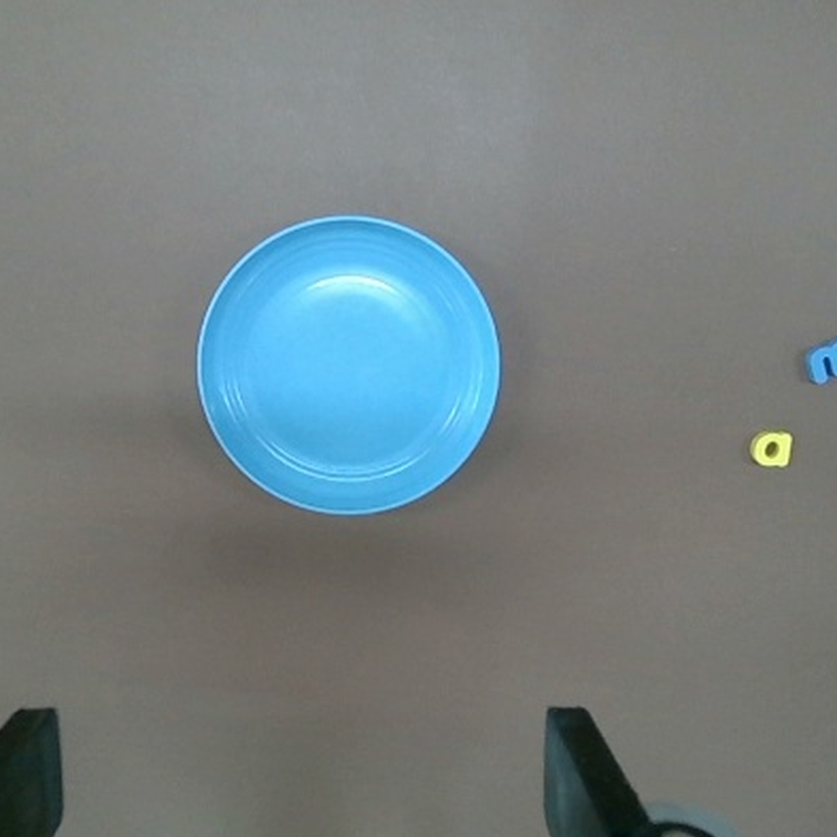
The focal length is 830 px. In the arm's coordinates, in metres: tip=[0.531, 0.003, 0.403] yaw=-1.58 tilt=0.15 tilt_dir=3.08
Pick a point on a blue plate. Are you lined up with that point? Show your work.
Blue plate: pixel (347, 362)
Spot straight below the gripper: (345, 368)
Gap right in the picture ≈ 0.001 m
Gap up in the picture ≈ 0.004 m
Picture right, in the arm's axes = (cos(yaw), sin(yaw)) = (cos(-1.58), sin(-1.58)) = (-0.009, -1.000)
Picture up, in the arm's axes = (-sin(yaw), cos(yaw)) = (1.000, -0.009)
Move = gap right · picture right + gap up · picture up = 0.001 · (-0.009, -1.000) + 0.004 · (1.000, -0.009) = (0.004, -0.001) m
Goal = tip + move = (0.531, 0.003) + (0.004, -0.001) = (0.535, 0.002) m
Length of the move = √(0.004² + (-0.001)²) = 0.004 m
Lined up (within 0.02 m)? 0.004 < 0.02, so yes
